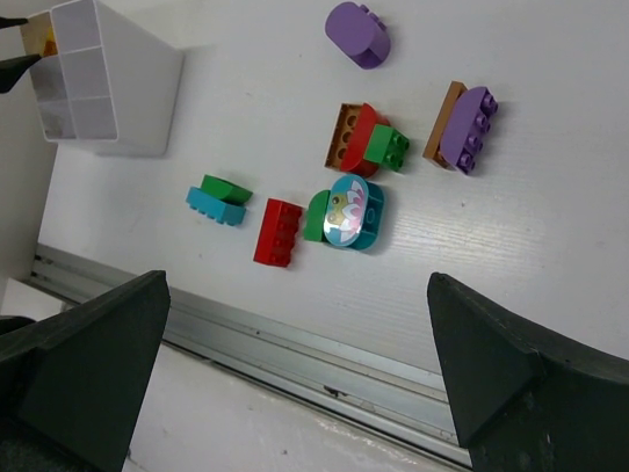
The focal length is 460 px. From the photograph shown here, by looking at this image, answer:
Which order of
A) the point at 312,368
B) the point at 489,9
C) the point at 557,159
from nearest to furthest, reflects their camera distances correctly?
the point at 557,159 → the point at 489,9 → the point at 312,368

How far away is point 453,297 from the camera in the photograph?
0.121m

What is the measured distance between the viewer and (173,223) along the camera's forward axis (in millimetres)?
568

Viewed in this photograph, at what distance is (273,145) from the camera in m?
0.487

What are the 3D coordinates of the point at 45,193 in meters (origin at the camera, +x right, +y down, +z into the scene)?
(-0.482, -0.077, 0.808)

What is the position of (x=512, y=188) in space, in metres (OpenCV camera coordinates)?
(0.150, -0.036, 0.344)

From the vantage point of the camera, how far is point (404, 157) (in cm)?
39.8

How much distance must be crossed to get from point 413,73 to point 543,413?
1.232 feet

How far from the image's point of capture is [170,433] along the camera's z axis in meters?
0.518

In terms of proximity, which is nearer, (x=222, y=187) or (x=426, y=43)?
(x=426, y=43)

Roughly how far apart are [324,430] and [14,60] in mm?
571

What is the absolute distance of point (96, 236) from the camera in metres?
0.666

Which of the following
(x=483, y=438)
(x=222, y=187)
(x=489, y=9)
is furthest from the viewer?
(x=222, y=187)

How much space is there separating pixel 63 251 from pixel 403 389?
23.19 inches

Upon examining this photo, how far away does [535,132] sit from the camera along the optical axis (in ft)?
1.112

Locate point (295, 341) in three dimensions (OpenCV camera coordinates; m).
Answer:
(-0.019, 0.104, 0.452)

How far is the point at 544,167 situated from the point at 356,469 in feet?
0.932

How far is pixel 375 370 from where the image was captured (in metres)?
0.401

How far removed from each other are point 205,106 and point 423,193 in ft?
1.021

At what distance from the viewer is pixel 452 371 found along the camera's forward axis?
0.123m

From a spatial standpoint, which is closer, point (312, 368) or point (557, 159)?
point (557, 159)

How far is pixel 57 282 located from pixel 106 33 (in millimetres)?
421
